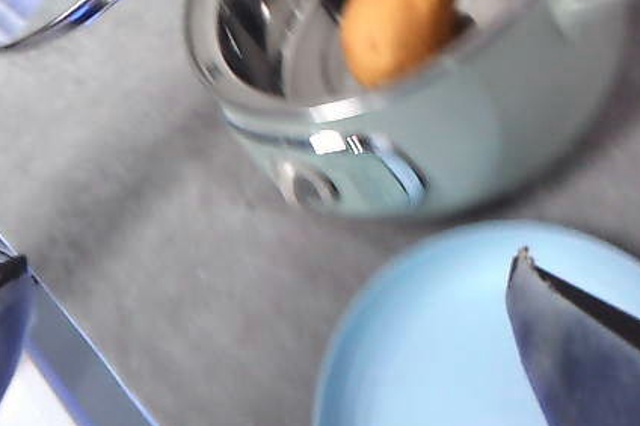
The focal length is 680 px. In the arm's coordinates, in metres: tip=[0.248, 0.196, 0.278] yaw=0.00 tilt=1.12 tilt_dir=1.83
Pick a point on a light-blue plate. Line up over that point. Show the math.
Light-blue plate: at (430, 420)
Going straight down, the gripper lands: below the picture
Offset right in the picture ≈ -0.038 m
Offset up in the picture ≈ 0.050 m
Picture right, in the arm's axes = (cos(yaw), sin(yaw)) = (cos(0.00), sin(0.00)) = (1.000, 0.000)
Picture up, in the arm's axes = (-sin(yaw), cos(yaw)) = (0.000, 1.000)
Move = offset right × picture right + offset up × picture up = -0.038 × (1.000, 0.000) + 0.050 × (0.000, 1.000) = (-0.038, 0.050) m
New position = tip + move = (0.248, 0.196) + (-0.038, 0.050) = (0.210, 0.246) m
Distance to move = √((-0.038)² + 0.050²) = 0.063 m
Lined up before the move (within 0.02 m)? 0.063 ≥ 0.02, so no
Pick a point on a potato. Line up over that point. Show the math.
Potato: at (397, 24)
Going straight down, the gripper lands: below the picture
Offset right in the picture ≈ 0.001 m
Offset up in the picture ≈ 0.229 m
Picture right, in the arm's axes = (cos(yaw), sin(yaw)) = (cos(0.00), sin(0.00)) = (1.000, 0.000)
Picture up, in the arm's axes = (-sin(yaw), cos(yaw)) = (0.000, 1.000)
Move = offset right × picture right + offset up × picture up = 0.001 × (1.000, 0.000) + 0.229 × (0.000, 1.000) = (0.001, 0.229) m
New position = tip + move = (0.248, 0.196) + (0.001, 0.229) = (0.249, 0.425) m
Distance to move = √(0.001² + 0.229²) = 0.229 m
Lined up before the move (within 0.02 m)? 0.229 ≥ 0.02, so no
